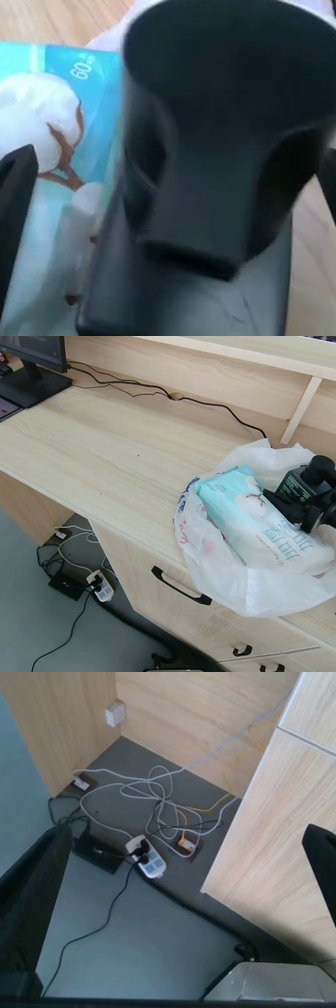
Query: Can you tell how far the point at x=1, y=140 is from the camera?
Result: The depth is 125 mm.
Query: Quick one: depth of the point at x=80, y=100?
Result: Its depth is about 145 mm.
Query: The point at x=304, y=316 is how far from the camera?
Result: Roughly 174 mm from the viewpoint.
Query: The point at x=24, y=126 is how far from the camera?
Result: Around 131 mm.
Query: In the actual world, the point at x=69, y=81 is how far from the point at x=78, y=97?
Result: Roughly 9 mm.
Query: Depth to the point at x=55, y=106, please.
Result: Looks like 139 mm.
